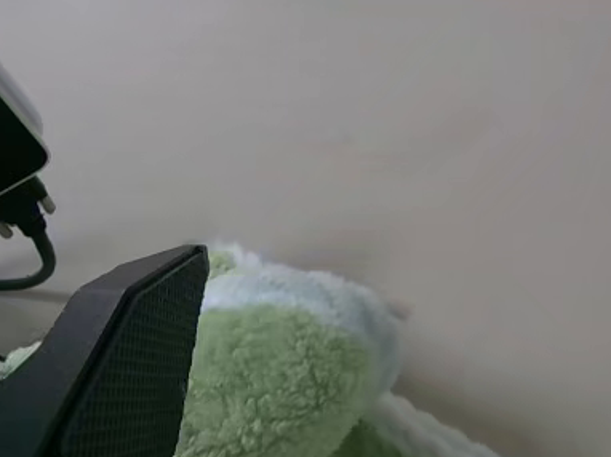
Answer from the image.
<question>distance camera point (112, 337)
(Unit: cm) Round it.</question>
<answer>Roughly 7 centimetres.</answer>
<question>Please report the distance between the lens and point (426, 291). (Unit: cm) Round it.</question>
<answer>Roughly 24 centimetres.</answer>
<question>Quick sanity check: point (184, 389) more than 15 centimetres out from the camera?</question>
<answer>No.</answer>
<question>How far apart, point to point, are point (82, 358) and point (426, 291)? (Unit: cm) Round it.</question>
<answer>Roughly 18 centimetres.</answer>
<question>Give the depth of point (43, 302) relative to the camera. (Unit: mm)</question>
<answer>Roughly 255 millimetres.</answer>
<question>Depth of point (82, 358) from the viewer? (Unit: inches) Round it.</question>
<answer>Roughly 3 inches.</answer>
